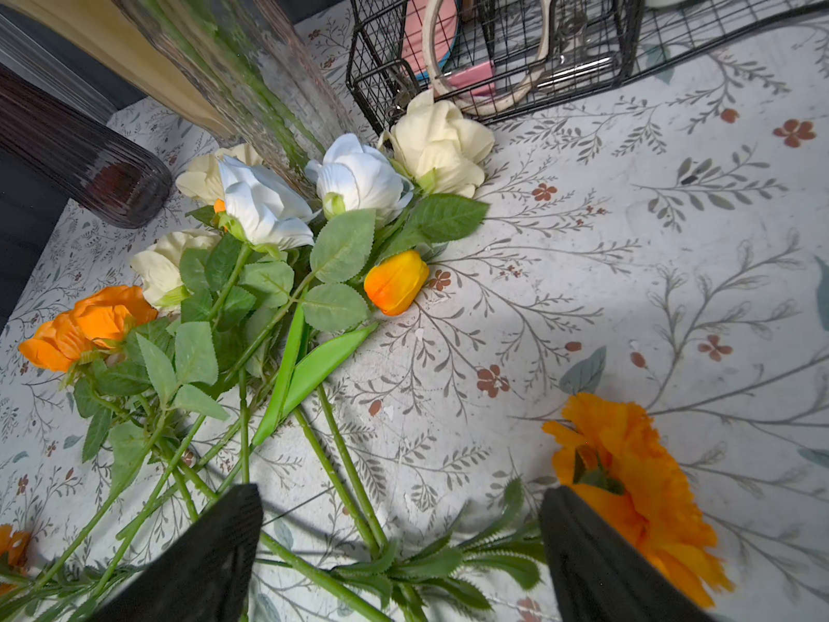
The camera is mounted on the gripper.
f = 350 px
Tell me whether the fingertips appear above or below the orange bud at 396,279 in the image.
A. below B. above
A. below
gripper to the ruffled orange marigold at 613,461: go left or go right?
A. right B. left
A. right
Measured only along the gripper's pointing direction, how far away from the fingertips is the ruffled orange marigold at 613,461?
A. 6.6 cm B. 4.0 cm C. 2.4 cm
B. 4.0 cm
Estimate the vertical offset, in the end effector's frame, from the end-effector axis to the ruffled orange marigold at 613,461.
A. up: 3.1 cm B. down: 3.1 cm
B. down: 3.1 cm
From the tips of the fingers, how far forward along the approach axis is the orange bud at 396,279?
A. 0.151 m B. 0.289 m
A. 0.151 m
